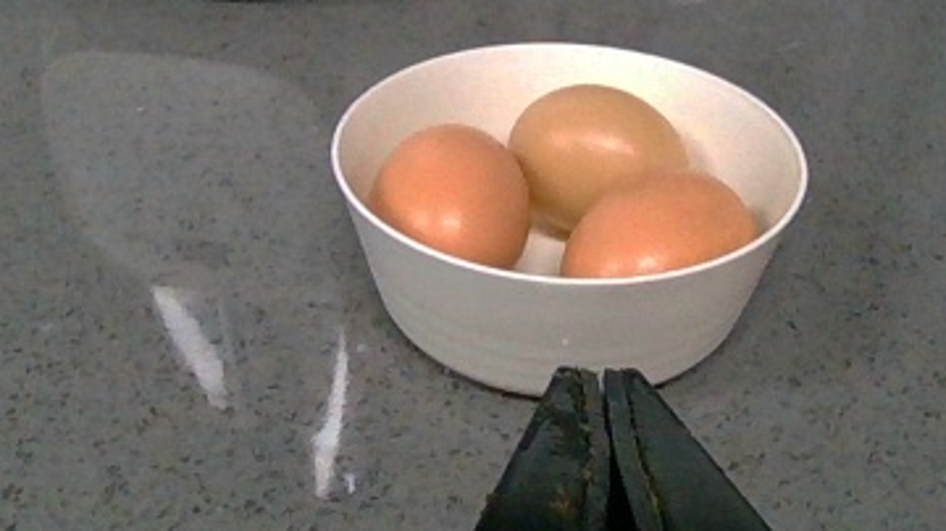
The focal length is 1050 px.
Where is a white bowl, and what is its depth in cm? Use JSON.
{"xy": [500, 327], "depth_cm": 23.1}
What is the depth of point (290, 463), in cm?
23.3
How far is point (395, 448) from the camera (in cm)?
23.8
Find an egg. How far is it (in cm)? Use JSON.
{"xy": [448, 187], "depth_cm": 26.2}
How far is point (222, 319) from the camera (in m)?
0.277
